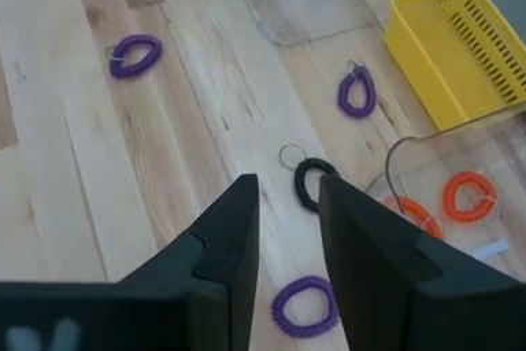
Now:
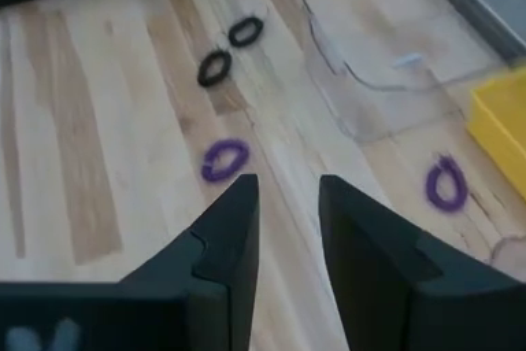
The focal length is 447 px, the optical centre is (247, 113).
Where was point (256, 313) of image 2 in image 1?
[161, 208]
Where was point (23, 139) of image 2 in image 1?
out of view
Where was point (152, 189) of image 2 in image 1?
[54, 83]
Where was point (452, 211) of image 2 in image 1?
[360, 118]
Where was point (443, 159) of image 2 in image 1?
[357, 68]
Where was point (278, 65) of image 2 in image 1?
out of view
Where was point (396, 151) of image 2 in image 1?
[313, 58]
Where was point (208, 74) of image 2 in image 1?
out of view
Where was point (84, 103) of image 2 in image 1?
out of view
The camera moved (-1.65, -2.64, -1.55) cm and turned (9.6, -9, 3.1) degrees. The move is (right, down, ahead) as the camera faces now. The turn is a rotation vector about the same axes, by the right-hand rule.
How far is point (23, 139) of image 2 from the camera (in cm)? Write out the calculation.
In image 1: out of view, so can't triangulate
Estimated depth ≈ 49.4 cm
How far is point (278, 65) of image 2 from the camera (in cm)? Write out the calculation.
In image 1: out of view, so can't triangulate
Estimated depth ≈ 54.8 cm
